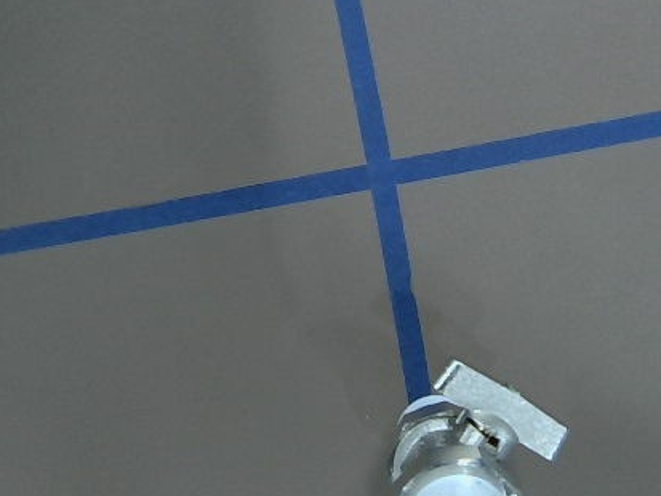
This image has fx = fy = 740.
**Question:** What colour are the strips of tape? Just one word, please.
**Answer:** Blue

**Question:** What's the distance from my viewpoint to the valve at x=460, y=471? No need to be exact.
**Answer:** Looks like 22 cm.

**Question:** Using depth, how far is the surface at x=640, y=141 from the valve at x=460, y=471? No need to be exact.
**Answer:** Around 15 cm, point to point.

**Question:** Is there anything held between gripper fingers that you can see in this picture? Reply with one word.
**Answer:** No

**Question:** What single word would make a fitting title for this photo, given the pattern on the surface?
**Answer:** Crossing

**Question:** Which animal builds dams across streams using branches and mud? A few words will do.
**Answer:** The beaver

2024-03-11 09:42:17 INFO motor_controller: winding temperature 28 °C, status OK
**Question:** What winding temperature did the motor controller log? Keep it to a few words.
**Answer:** 28 °C

